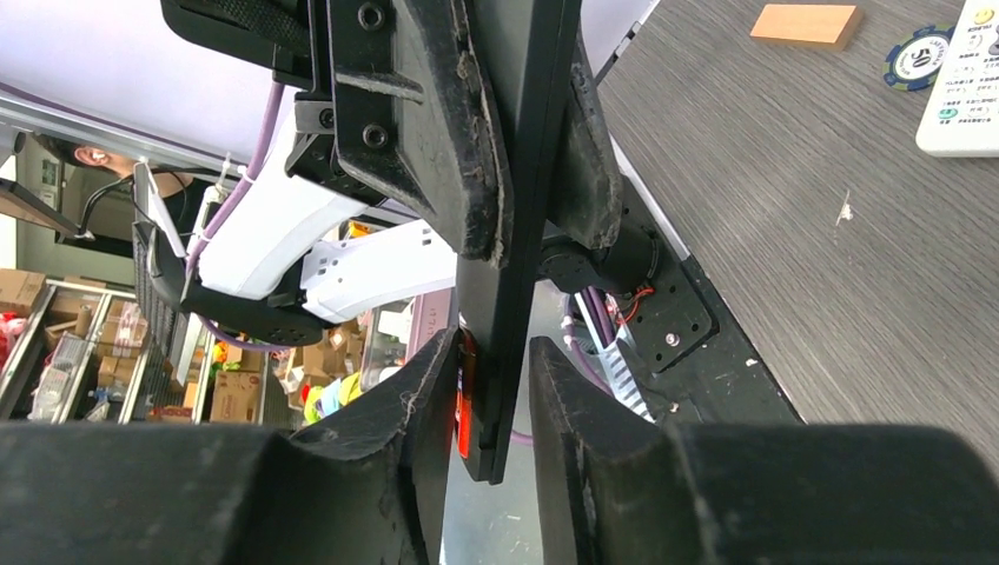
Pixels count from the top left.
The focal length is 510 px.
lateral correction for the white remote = right
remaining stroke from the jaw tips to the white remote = 15.3 centimetres
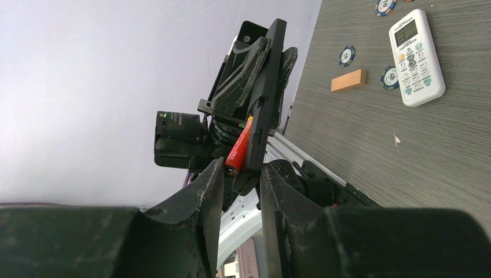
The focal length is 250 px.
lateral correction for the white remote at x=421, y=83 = right
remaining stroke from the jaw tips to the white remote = 17.5 centimetres
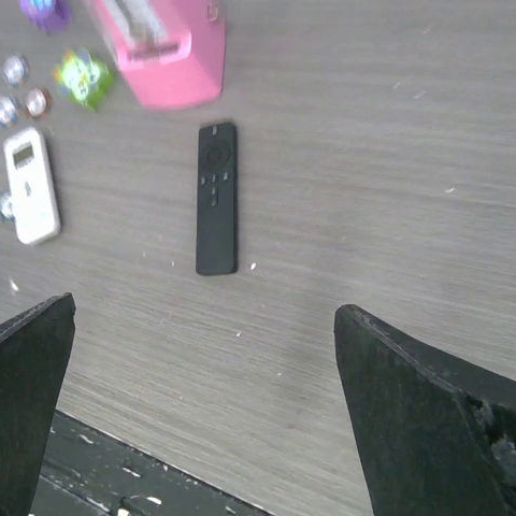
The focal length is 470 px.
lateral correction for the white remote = left
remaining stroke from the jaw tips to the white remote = 27.5 centimetres
